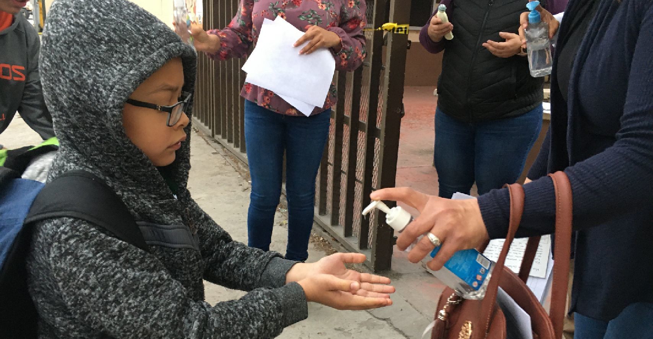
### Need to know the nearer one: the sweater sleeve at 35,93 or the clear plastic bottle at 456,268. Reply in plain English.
Of the two, the sweater sleeve at 35,93 and the clear plastic bottle at 456,268, the one nearest the camera is the clear plastic bottle.

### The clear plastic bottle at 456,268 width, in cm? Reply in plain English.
Width-wise, the clear plastic bottle at 456,268 comes in at 5.6cm.

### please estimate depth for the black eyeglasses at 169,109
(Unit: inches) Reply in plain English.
Relative to the camera, the black eyeglasses at 169,109 sits at a depth of 45.9in.

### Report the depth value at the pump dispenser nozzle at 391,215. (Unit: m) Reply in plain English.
Seen from the camera, the pump dispenser nozzle at 391,215 lies at a depth of 1.093m.

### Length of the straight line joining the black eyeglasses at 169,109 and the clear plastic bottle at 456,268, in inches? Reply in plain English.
The distance from the black eyeglasses at 169,109 to the clear plastic bottle at 456,268 is 18.9in.

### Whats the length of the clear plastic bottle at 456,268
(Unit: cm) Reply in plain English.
Tip to tip, the clear plastic bottle at 456,268 measures about 20.1cm.

